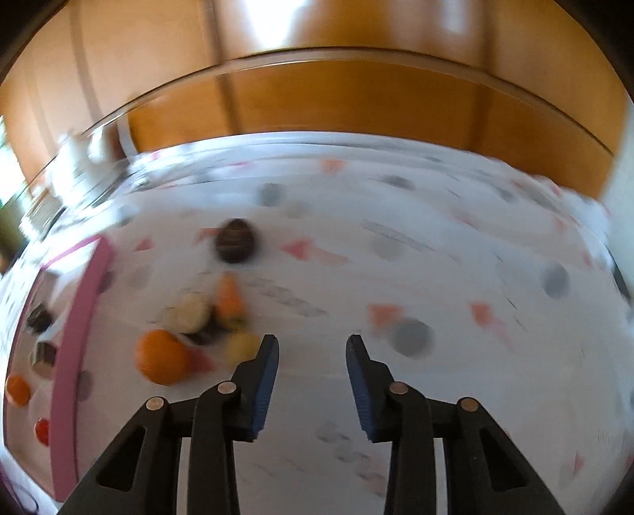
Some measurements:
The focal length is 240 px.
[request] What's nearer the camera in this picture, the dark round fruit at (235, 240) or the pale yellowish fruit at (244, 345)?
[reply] The nearer one is the pale yellowish fruit.
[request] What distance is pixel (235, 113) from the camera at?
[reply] Somewhere near 12.8 inches.
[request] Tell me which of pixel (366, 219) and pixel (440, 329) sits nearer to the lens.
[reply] Pixel (440, 329), it seems.
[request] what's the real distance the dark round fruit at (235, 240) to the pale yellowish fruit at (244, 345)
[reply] Around 3.9 inches, point to point.
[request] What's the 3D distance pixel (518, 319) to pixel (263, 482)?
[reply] About 9.0 inches, straight-line.
